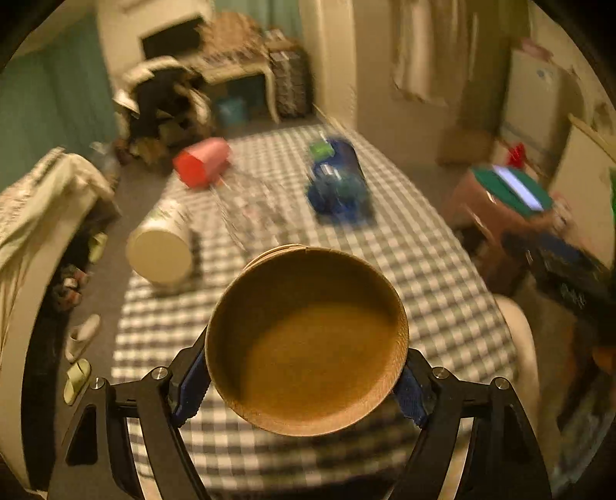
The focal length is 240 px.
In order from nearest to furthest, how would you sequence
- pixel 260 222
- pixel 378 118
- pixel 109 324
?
pixel 260 222 → pixel 109 324 → pixel 378 118

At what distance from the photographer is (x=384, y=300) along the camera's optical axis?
0.09m

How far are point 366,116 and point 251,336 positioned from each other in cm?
132.7

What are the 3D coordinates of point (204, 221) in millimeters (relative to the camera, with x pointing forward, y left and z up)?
(292, 126, 55)

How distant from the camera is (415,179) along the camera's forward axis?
3.970ft

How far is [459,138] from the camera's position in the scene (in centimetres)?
117.8

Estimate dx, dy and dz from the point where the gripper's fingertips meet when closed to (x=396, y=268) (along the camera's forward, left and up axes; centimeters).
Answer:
(8.3, -9.3, 3.0)

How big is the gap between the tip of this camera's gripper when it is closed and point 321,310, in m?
0.04

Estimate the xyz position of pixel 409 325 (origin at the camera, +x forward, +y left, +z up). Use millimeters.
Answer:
(177, -91, -51)

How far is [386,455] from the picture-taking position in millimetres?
114

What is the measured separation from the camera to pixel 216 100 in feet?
6.54

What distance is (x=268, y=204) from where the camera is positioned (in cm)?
30.0

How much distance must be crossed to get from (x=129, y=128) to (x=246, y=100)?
132.5 cm

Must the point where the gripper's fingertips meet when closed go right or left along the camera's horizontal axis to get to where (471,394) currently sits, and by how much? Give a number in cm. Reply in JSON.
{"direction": "right", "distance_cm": 6.0}

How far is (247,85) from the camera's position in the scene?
75.43 inches

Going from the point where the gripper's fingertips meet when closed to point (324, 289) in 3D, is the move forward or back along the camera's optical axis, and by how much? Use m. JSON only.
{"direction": "back", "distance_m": 0.031}

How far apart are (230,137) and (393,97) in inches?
58.14

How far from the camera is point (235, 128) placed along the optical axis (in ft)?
6.70

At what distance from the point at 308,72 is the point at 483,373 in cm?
248.4

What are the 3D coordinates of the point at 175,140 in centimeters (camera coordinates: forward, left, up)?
(190.8, 124.6, 123.1)

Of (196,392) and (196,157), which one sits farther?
(196,157)

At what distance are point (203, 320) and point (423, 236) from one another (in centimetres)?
24.1

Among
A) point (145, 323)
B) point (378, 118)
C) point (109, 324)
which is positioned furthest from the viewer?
point (378, 118)

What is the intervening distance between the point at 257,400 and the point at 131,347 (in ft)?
0.59

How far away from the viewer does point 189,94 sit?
1.28 m

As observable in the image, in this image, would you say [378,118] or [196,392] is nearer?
[196,392]

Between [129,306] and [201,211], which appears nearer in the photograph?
[129,306]
